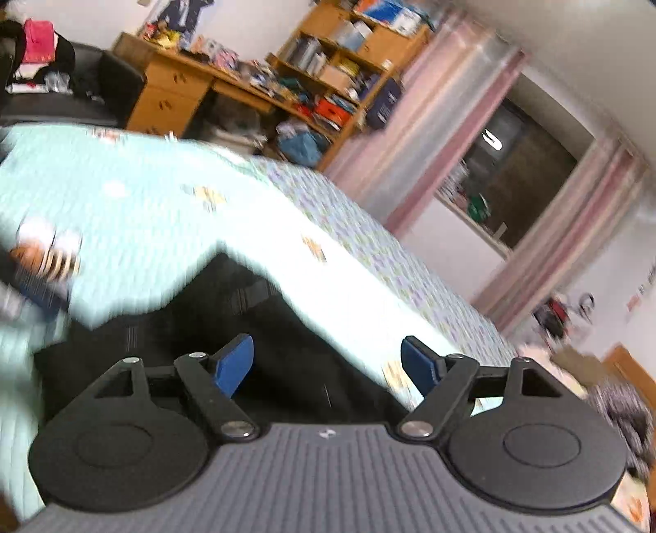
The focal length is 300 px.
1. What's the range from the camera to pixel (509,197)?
97.9 inches
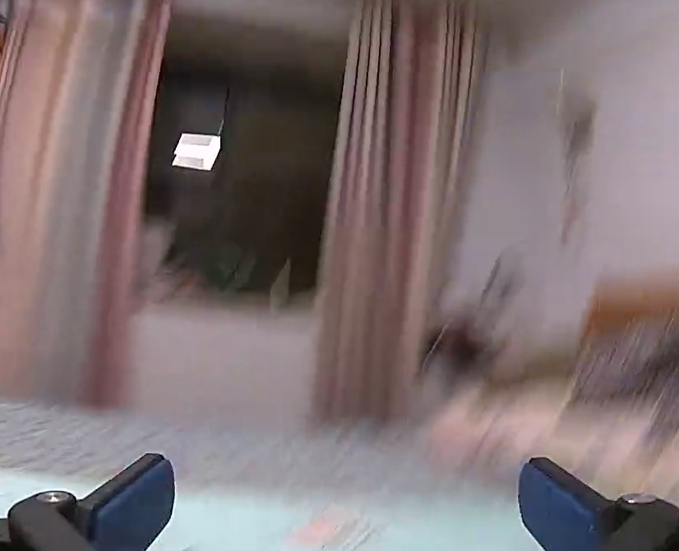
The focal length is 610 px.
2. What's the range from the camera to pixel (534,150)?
109.1 inches
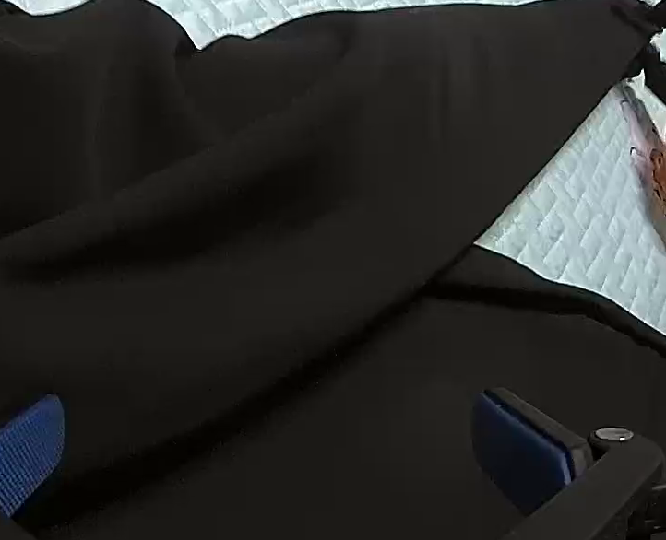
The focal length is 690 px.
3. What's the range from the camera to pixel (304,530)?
8.7 inches
